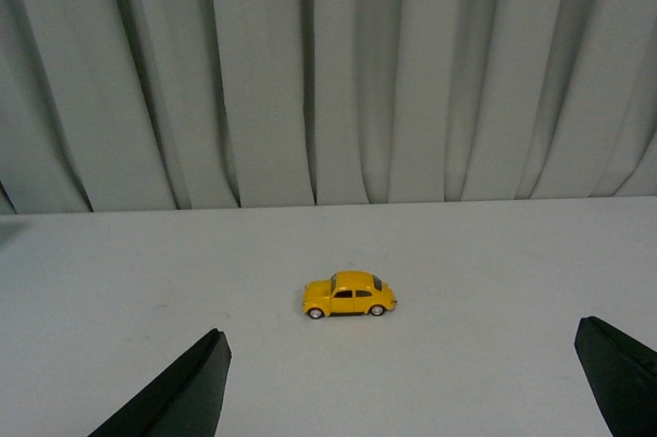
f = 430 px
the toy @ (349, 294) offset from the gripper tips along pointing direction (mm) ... 299
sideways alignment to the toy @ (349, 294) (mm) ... left: 8
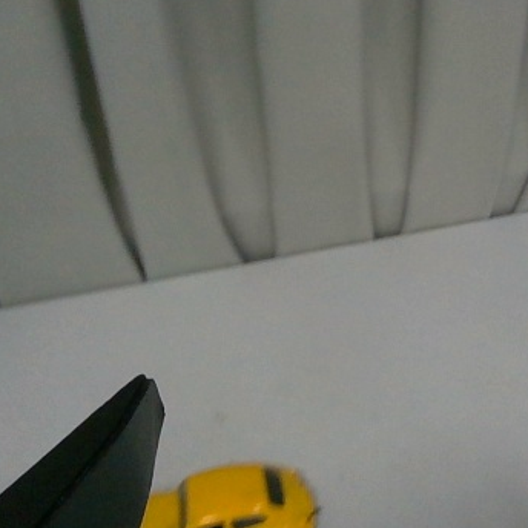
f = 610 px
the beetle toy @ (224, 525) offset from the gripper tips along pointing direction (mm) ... 130
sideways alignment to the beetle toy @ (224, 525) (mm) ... left: 65
